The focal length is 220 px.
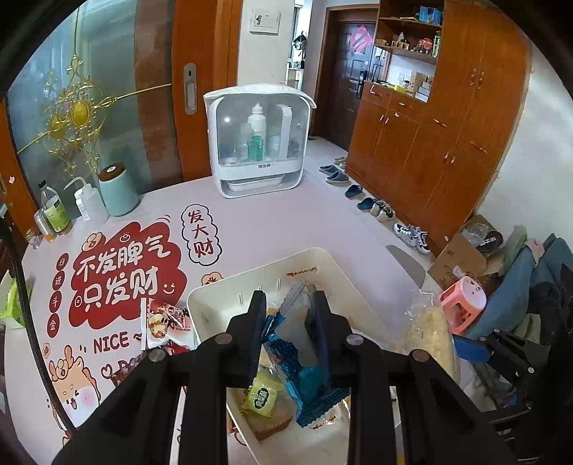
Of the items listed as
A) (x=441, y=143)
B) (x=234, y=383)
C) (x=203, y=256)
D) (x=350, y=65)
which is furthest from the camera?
(x=350, y=65)

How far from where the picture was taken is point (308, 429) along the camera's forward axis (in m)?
0.235

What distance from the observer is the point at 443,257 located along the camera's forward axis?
1.243 metres

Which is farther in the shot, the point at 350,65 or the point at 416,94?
the point at 350,65

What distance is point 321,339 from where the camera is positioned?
8.5 centimetres

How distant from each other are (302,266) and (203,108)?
1.715 feet

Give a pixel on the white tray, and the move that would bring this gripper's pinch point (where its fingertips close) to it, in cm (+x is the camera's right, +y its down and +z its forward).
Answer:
(229, 286), offset (-8.6, 3.3, 19.8)

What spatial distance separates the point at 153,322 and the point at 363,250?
46.1 centimetres

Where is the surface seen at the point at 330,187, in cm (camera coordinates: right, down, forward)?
(43.6, -53.2, 204.1)

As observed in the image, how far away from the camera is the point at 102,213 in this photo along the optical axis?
478 millimetres

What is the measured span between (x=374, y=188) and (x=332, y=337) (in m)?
2.144

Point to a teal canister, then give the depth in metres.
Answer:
(118, 191), 0.459 metres

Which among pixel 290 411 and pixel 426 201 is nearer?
pixel 290 411

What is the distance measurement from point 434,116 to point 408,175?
56.8cm

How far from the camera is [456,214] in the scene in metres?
1.252

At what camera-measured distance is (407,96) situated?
1254 mm

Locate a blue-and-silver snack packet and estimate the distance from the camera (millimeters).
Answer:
[294,323], 102 millimeters

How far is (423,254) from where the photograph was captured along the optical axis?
1.517 m

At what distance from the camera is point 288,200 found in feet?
1.991

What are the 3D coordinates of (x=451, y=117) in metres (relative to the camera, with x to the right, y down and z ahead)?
(1.155, -0.866, 1.011)

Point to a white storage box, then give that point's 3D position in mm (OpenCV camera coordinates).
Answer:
(256, 139), at (-73, -262, 514)

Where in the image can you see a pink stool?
[463, 302]

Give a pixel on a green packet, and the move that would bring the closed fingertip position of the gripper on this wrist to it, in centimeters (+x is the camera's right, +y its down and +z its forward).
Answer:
[261, 393], offset (-3.1, 16.7, 11.2)
